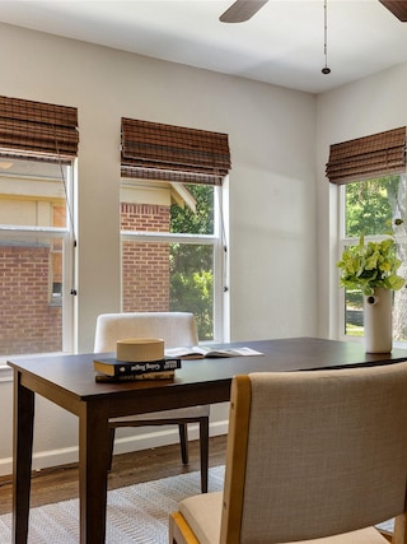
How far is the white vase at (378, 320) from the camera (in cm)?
231.8
